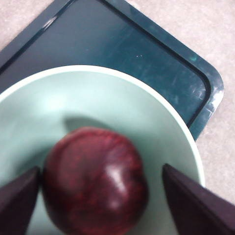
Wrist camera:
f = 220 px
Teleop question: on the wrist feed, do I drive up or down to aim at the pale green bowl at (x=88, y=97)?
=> up
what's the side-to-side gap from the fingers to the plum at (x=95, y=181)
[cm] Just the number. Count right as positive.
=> -0.4
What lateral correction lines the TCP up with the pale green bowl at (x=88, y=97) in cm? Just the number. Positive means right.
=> -1.0
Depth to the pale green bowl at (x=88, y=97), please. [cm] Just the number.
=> 14.4
